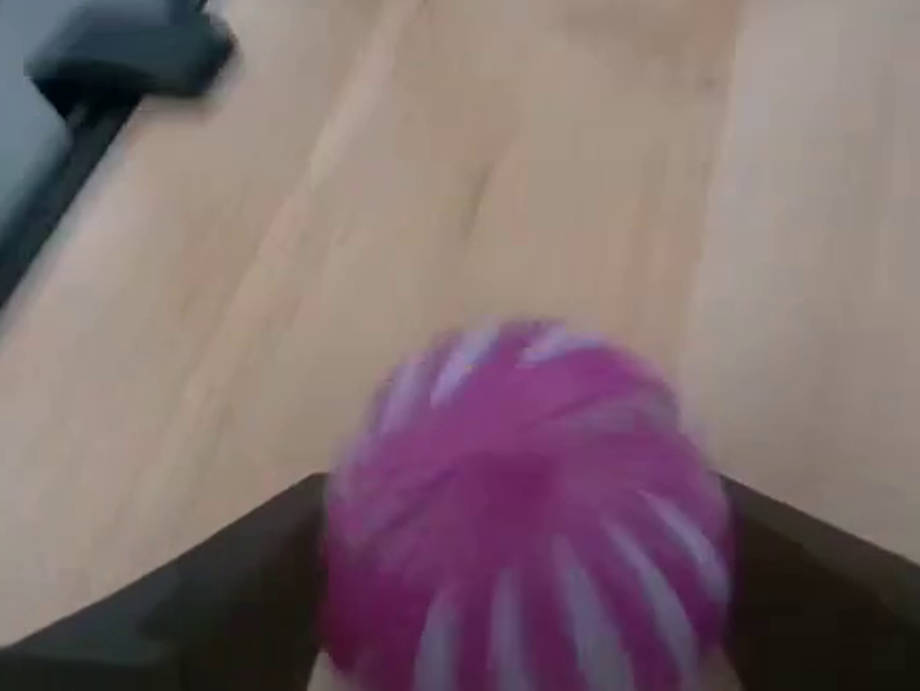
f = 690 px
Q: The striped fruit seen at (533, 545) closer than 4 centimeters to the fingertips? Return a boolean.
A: True
